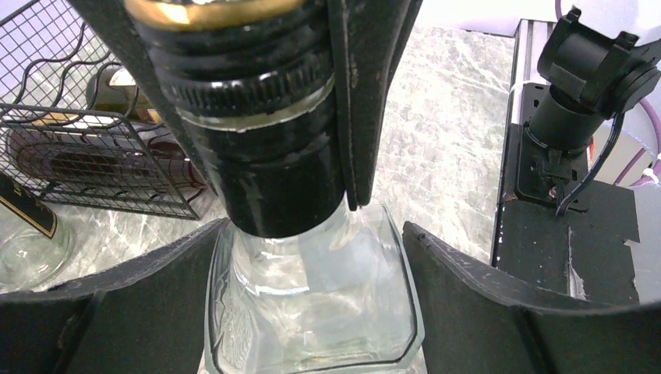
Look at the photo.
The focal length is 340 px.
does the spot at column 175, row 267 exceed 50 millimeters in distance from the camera yes
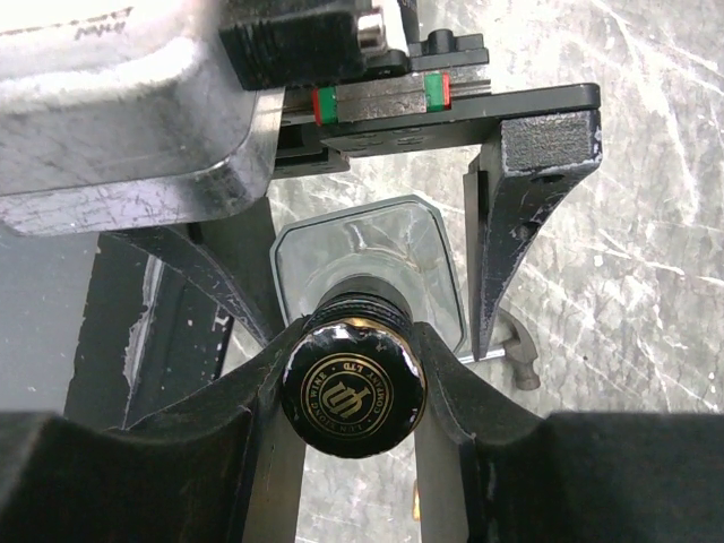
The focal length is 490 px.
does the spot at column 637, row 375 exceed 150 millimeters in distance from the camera yes
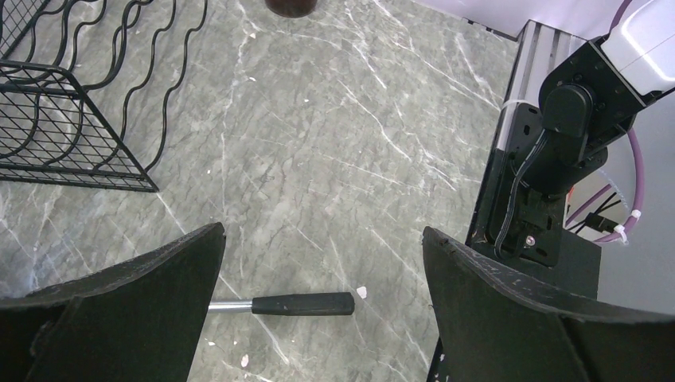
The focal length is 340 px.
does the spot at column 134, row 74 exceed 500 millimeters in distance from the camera no
